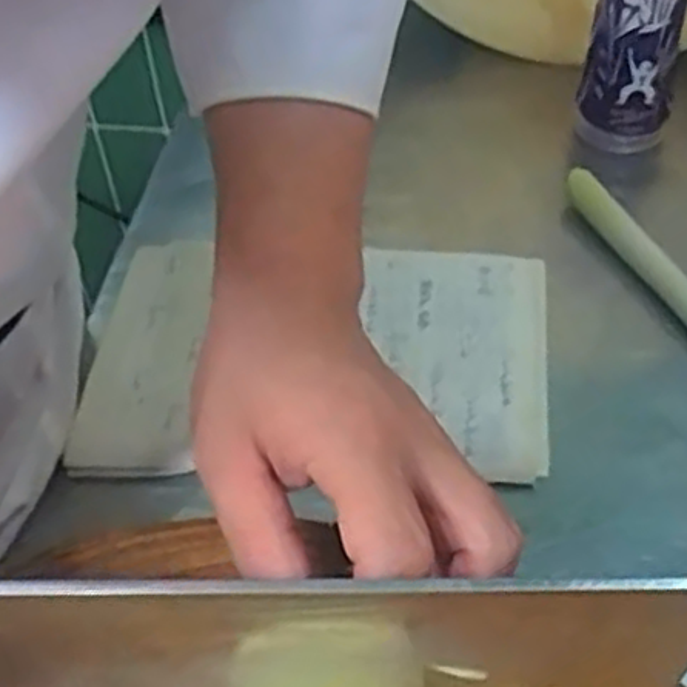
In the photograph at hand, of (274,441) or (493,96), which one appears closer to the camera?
(274,441)

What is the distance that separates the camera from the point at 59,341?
18.98 inches

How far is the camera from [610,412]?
1.914 feet

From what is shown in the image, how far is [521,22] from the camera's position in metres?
0.759

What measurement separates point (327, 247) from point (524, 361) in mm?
226

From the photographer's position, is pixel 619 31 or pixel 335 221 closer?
pixel 335 221

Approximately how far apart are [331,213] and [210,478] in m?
0.109

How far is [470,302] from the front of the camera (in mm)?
586

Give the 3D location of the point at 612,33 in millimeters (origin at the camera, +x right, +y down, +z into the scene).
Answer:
(182, -210, 652)

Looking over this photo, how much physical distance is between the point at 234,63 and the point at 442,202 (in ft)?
1.186

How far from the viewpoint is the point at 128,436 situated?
541 mm

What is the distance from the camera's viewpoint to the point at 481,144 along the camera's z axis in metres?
0.740

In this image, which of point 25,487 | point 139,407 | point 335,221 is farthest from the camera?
point 139,407

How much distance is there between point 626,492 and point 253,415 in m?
0.315

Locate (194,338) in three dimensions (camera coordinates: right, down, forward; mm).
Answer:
(-85, -3, 579)

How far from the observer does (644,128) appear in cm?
68.3

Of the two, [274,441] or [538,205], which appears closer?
[274,441]

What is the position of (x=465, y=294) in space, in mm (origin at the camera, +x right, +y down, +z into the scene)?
(74, -29, 589)

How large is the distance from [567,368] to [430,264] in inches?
4.29

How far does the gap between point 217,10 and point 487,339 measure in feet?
0.866

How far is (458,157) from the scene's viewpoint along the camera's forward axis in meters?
0.735

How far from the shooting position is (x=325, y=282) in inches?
13.77

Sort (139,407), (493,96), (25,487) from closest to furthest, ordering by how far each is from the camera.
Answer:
(25,487)
(139,407)
(493,96)
